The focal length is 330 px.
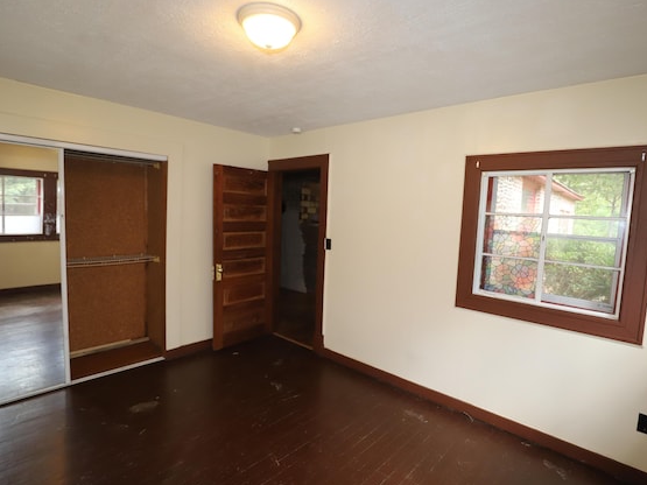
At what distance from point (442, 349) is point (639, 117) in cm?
203

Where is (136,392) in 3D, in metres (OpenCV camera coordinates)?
(-1.56, 1.26, 2.79)

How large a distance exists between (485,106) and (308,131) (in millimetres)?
1830

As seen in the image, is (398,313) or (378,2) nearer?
(378,2)

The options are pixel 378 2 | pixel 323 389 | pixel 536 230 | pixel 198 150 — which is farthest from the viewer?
pixel 198 150

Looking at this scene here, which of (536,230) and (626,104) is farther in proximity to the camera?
(536,230)

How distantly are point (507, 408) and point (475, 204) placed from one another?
1555 mm

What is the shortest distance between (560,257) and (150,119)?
366 centimetres

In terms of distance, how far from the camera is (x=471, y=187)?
2.51m

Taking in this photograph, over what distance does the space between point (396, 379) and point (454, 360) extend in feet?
1.99

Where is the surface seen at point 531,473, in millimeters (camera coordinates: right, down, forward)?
(1299, 1446, 1982)

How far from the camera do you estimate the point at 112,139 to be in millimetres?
2970

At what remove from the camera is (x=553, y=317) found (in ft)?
7.17

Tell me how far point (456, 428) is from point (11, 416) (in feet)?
10.7

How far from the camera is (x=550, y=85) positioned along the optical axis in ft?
6.87

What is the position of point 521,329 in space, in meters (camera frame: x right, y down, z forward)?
(1.45, 0.63, 2.32)

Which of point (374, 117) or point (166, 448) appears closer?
point (166, 448)

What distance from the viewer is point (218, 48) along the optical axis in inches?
71.3

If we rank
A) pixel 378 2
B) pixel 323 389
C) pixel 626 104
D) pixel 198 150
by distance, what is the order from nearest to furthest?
pixel 378 2 → pixel 626 104 → pixel 323 389 → pixel 198 150

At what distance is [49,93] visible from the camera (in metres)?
2.65

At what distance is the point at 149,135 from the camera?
3178 mm

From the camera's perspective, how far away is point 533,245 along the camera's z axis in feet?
7.64

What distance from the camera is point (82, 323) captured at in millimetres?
3402
